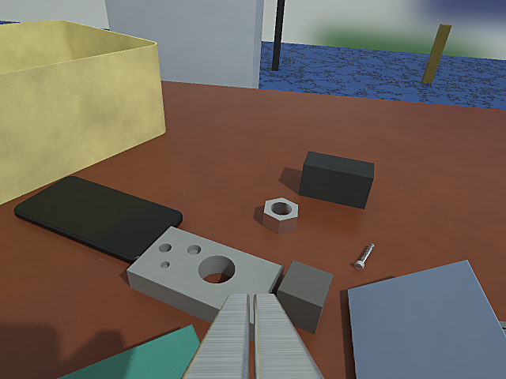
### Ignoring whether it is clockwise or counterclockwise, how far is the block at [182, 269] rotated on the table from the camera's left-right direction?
24°

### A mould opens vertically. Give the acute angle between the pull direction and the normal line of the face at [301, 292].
0°

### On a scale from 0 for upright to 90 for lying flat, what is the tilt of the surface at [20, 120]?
0°

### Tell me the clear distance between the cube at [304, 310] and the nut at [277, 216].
2.4 in

